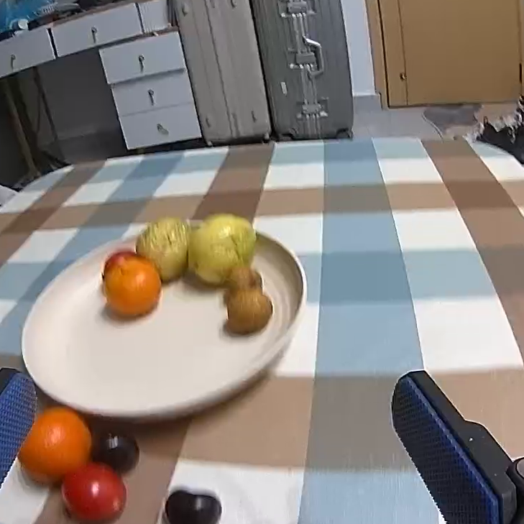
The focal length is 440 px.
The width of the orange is 41 millimetres.
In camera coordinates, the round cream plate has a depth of 273 millimetres.
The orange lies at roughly 305 millimetres from the camera.
